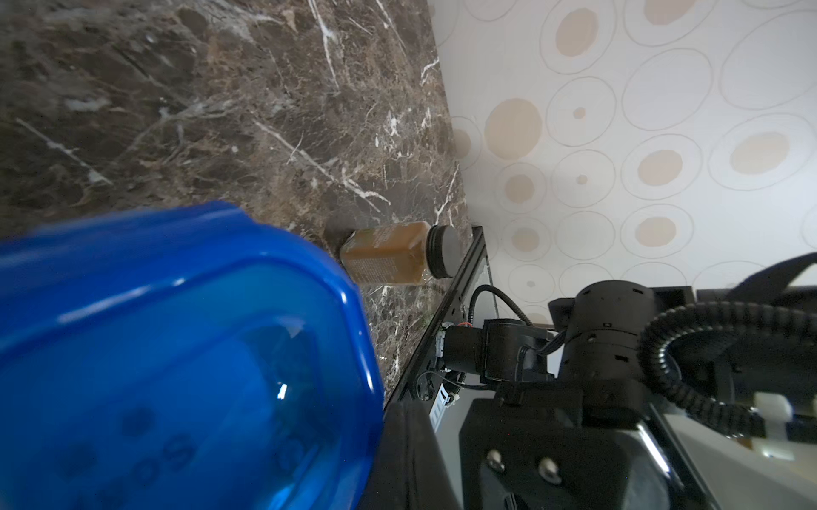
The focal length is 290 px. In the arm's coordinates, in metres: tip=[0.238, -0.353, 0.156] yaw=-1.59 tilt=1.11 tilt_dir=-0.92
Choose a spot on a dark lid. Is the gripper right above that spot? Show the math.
Dark lid: at (444, 253)
Going straight down, the gripper lands at: (199, 360)
Gap right in the image ≈ 0.123 m
Gap up in the image ≈ 0.066 m
Image right, in the arm's axes = (cos(yaw), sin(yaw)) = (cos(-1.59), sin(-1.59)) = (-0.019, -1.000)
Image up, in the arm's axes = (-sin(yaw), cos(yaw)) = (1.000, -0.019)
Move = gap right · image right + gap up · image up = 0.123 · (-0.019, -1.000) + 0.066 · (1.000, -0.019) = (0.064, -0.124) m
Goal = tip + move = (0.238, -0.353) + (0.064, -0.124) = (0.302, -0.477) m
Length of the move = √(0.064² + (-0.124)²) = 0.140 m
Lined up (within 0.02 m)? 0.140 ≥ 0.02, so no
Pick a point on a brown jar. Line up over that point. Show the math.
Brown jar: at (387, 256)
Going straight down, the gripper lands at: (199, 360)
Gap right in the image ≈ 0.116 m
Gap up in the image ≈ 0.067 m
Image right, in the arm's axes = (cos(yaw), sin(yaw)) = (cos(-1.59), sin(-1.59)) = (-0.019, -1.000)
Image up, in the arm's axes = (-sin(yaw), cos(yaw)) = (1.000, -0.019)
Move = gap right · image right + gap up · image up = 0.116 · (-0.019, -1.000) + 0.067 · (1.000, -0.019) = (0.065, -0.117) m
Goal = tip + move = (0.238, -0.353) + (0.065, -0.117) = (0.303, -0.470) m
Length of the move = √(0.065² + (-0.117)²) = 0.134 m
Lined up already (within 0.02 m)? 0.134 ≥ 0.02, so no
